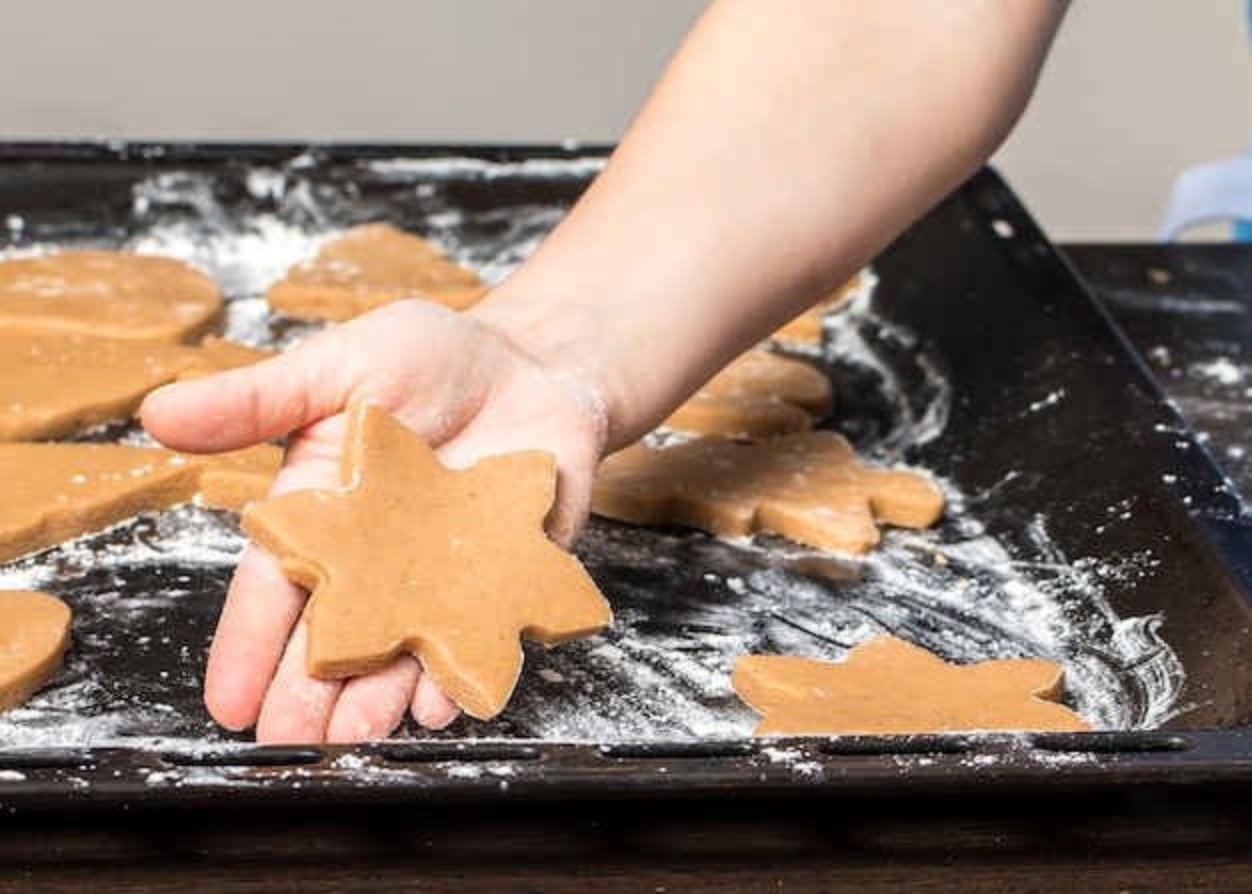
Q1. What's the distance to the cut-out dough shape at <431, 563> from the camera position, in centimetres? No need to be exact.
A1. ~75 centimetres

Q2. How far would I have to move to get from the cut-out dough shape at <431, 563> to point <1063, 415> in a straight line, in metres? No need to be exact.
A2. ~0.29 metres

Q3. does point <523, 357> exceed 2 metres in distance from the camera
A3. No

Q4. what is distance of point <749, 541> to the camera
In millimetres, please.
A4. ~892 millimetres

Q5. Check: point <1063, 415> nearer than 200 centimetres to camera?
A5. Yes

